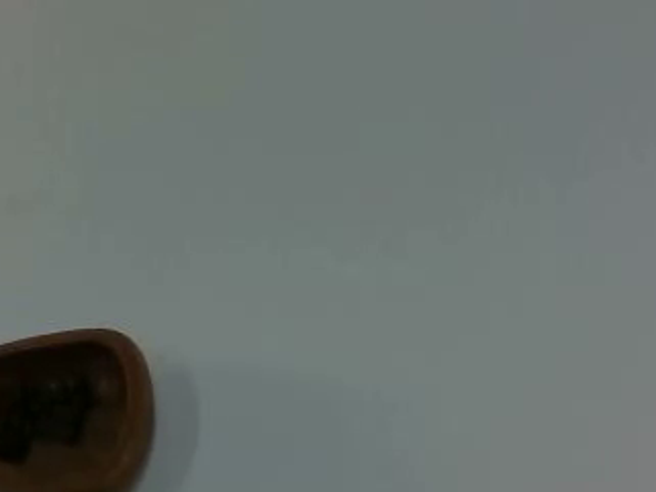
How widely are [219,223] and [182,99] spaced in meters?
0.086

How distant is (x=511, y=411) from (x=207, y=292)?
133mm

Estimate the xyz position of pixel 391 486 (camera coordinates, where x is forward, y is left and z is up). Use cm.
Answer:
(45.2, -2.3, -8.8)

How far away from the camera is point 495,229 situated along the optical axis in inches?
21.34

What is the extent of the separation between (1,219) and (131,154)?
69 mm

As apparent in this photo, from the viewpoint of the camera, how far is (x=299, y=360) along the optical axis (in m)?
0.491

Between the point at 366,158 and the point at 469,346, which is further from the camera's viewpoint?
the point at 366,158

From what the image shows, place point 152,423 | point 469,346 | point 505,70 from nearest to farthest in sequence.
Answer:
point 152,423, point 469,346, point 505,70

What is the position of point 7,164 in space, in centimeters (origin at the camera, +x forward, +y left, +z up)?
(56.6, 14.7, 3.8)

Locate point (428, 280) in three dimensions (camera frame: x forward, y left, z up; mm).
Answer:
(521, -41, -15)

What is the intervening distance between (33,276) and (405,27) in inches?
9.27

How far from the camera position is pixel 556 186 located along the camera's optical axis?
1.841 ft

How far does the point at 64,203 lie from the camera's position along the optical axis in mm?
549

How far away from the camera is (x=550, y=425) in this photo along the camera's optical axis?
0.473 meters

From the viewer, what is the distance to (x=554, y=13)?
647mm

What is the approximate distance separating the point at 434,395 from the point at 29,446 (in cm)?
15.5

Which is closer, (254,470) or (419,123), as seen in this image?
(254,470)

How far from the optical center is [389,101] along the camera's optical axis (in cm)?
60.0

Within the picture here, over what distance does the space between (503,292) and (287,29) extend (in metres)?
0.198

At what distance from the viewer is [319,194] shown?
55.5cm

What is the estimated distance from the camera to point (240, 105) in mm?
596

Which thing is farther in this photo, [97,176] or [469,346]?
[97,176]

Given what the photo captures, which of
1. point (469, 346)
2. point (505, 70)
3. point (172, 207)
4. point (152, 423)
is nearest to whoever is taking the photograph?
point (152, 423)
